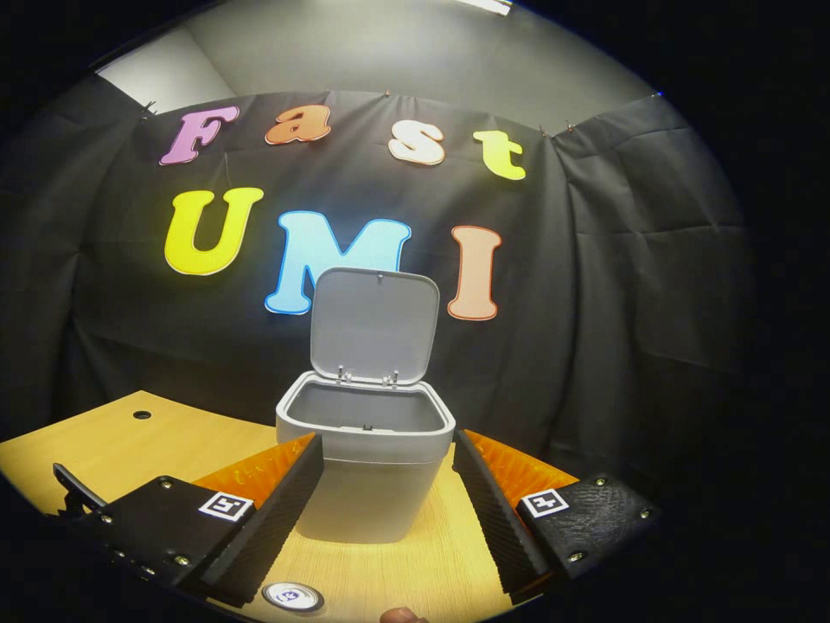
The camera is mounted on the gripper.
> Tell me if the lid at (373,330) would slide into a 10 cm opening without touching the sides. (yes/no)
No.
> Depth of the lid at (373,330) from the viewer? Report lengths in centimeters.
42.3 cm.
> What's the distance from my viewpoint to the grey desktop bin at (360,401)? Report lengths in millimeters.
434 mm.
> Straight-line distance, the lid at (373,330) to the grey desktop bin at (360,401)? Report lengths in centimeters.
13.7 cm.
